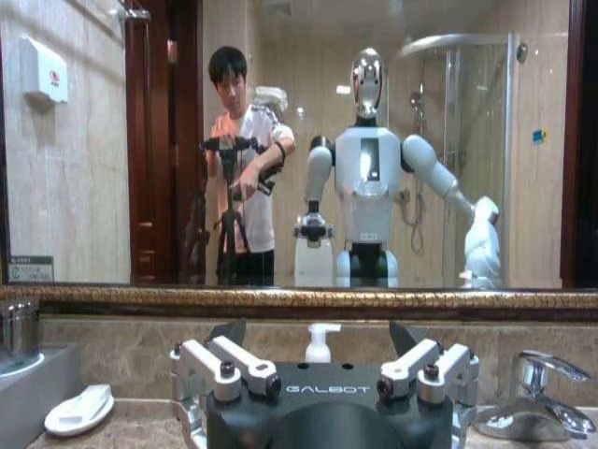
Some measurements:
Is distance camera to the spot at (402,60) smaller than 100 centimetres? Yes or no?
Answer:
no
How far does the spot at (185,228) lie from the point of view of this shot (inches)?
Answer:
Maybe 71.8 inches.
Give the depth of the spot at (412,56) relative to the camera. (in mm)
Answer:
Maybe 2372 millimetres.
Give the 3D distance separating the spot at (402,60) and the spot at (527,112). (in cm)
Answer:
Roughly 91.6 centimetres in a straight line.
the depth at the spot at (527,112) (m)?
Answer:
Estimated at 1.975 metres.
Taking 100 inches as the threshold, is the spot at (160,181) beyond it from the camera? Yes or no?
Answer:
no
